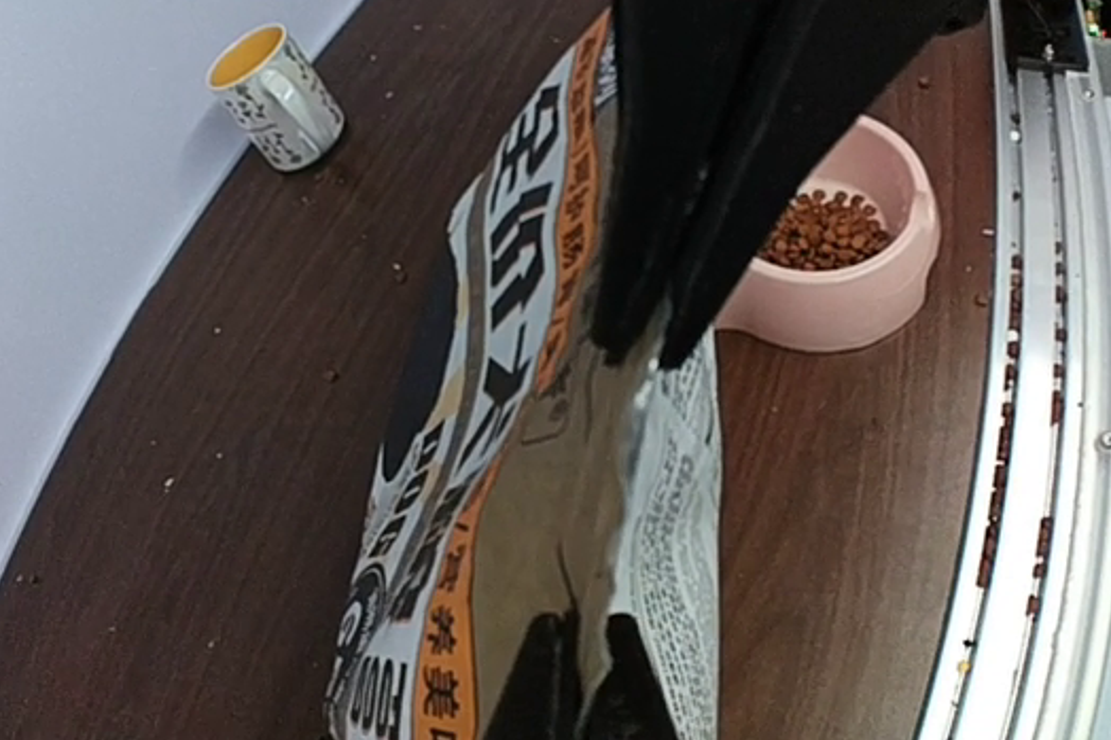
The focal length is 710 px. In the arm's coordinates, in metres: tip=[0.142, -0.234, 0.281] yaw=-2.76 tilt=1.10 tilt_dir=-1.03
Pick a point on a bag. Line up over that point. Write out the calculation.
Bag: at (482, 611)
Where the gripper would land: (740, 710)
Offset right in the picture ~ -0.024 m
Offset up in the picture ~ 0.010 m
Picture right, in the arm's axes = (cos(yaw), sin(yaw)) = (cos(-2.76), sin(-2.76)) = (-0.928, -0.372)
Picture up, in the arm's axes = (-sin(yaw), cos(yaw)) = (0.372, -0.928)
Move = offset right * picture right + offset up * picture up = -0.024 * (-0.928, -0.372) + 0.010 * (0.372, -0.928) = (0.026, 0.000) m
Target = tip + move = (0.142, -0.234) + (0.026, 0.000) = (0.168, -0.234) m
Length of the move = sqrt(0.026**2 + 0.000**2) = 0.026 m
Lined up before the move (within 0.02 m)? 0.026 >= 0.02, so no
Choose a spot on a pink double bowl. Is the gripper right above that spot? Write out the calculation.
Pink double bowl: at (813, 310)
Where the gripper would land: (740, 710)
Offset right in the picture ~ 0.061 m
Offset up in the picture ~ 0.201 m
Picture right, in the arm's axes = (cos(yaw), sin(yaw)) = (cos(-2.76), sin(-2.76)) = (-0.928, -0.372)
Picture up, in the arm's axes = (-sin(yaw), cos(yaw)) = (0.372, -0.928)
Move = offset right * picture right + offset up * picture up = 0.061 * (-0.928, -0.372) + 0.201 * (0.372, -0.928) = (0.018, -0.209) m
Target = tip + move = (0.142, -0.234) + (0.018, -0.209) = (0.160, -0.443) m
Length of the move = sqrt(0.018**2 + (-0.209)**2) = 0.210 m
Lined up (within 0.02 m)? 0.210 >= 0.02, so no
